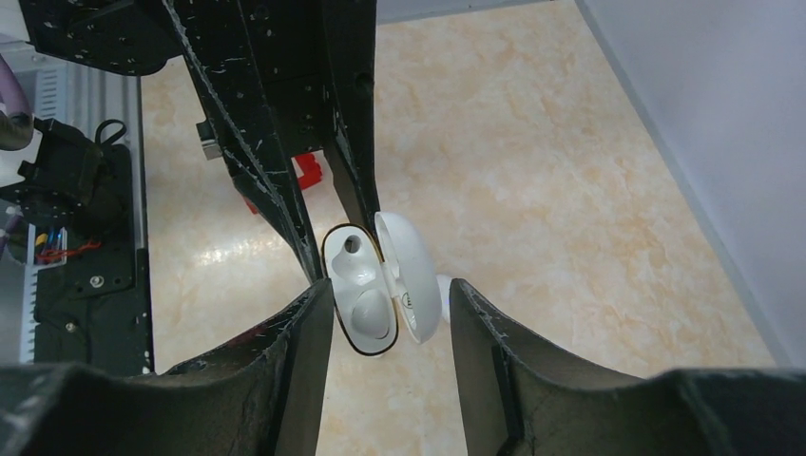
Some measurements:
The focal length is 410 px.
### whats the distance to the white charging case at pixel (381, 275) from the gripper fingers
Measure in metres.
Around 0.015 m

